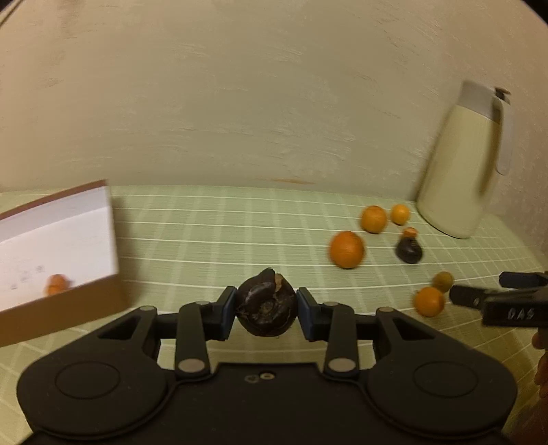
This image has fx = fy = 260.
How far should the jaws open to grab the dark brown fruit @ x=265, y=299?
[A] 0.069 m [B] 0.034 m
B
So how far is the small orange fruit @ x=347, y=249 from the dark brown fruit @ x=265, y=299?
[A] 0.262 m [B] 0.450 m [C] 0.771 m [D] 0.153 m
D
